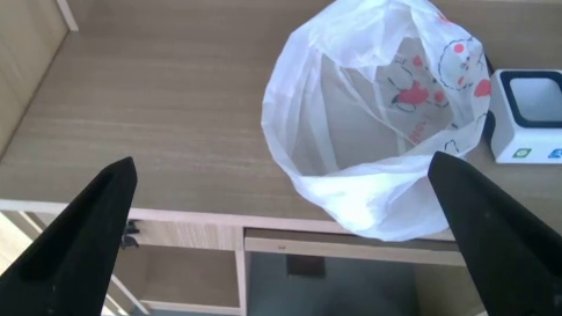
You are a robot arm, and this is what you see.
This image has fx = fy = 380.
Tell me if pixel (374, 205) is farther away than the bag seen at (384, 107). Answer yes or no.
No.
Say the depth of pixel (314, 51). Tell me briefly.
The z-distance from the camera to pixel (314, 51) is 54.6 cm.
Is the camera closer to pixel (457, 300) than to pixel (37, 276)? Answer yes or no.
No.
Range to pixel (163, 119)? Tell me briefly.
The z-distance from the camera to pixel (163, 119) is 50.9 cm.
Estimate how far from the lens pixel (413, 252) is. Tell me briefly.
Pixel (413, 252) has a depth from the camera of 55.4 cm.
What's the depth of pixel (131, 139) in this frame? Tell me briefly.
Relative to the camera, pixel (131, 139) sits at a depth of 48.5 cm.
